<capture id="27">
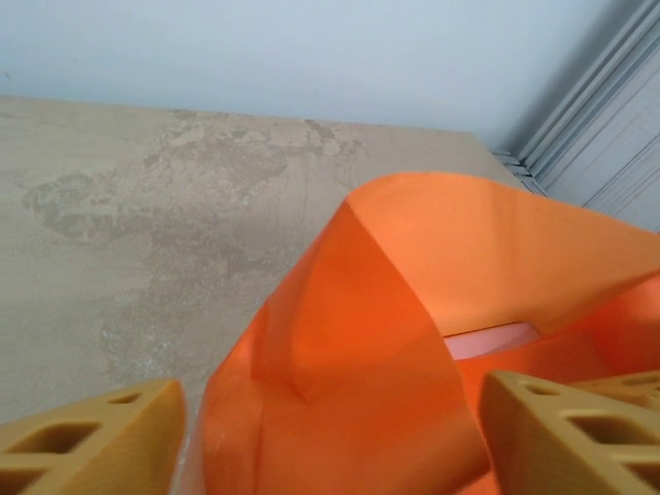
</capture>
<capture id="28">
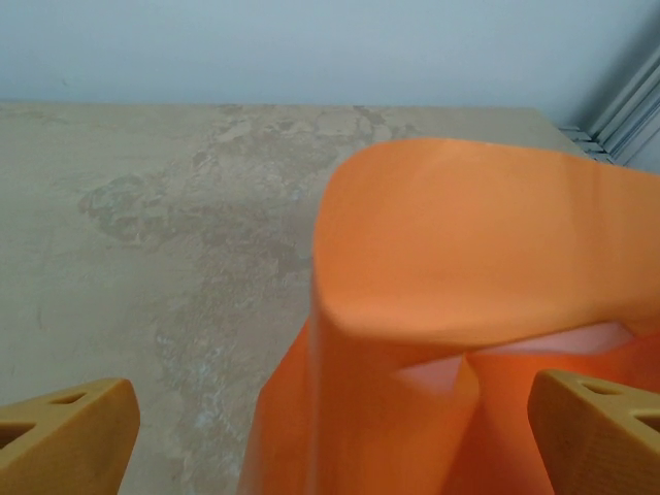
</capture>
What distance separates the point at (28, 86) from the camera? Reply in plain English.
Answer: 0.40 m.
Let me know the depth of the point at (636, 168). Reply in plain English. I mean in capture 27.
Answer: 0.63 m, roughly.
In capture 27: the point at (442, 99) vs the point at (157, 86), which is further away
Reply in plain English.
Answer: The point at (442, 99), it's more distant.
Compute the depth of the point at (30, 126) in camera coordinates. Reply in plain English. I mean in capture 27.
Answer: 0.36 m.
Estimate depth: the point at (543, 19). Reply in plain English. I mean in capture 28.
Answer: Roughly 0.54 m from the viewpoint.
